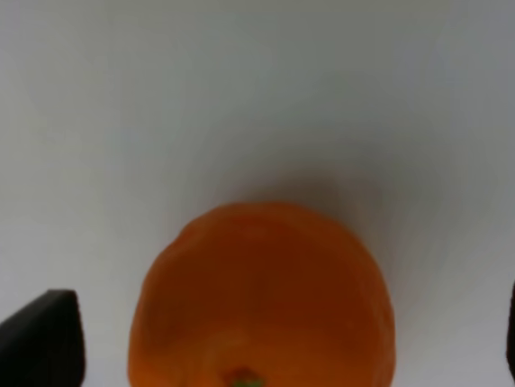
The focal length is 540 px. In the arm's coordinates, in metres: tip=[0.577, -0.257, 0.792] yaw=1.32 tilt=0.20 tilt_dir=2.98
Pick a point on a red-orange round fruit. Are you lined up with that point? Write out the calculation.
Red-orange round fruit: at (266, 296)
Spot straight below the gripper: (295, 290)
Error right in the image ≈ -0.007 m
Error up in the image ≈ -0.001 m
Image right, in the arm's axes = (cos(yaw), sin(yaw)) = (cos(1.32), sin(1.32)) = (0.248, 0.969)
Image up, in the arm's axes = (-sin(yaw), cos(yaw)) = (-0.969, 0.248)
Move = error right × image right + error up × image up = -0.007 × (0.248, 0.969) + (-0.001) × (-0.969, 0.248) = (-0.001, -0.007) m
Goal = tip + move = (0.577, -0.257) + (-0.001, -0.007) = (0.576, -0.264) m
Distance to move = √((-0.001)² + (-0.007)²) = 0.007 m
Lined up (within 0.02 m)? 0.007 < 0.02, so yes
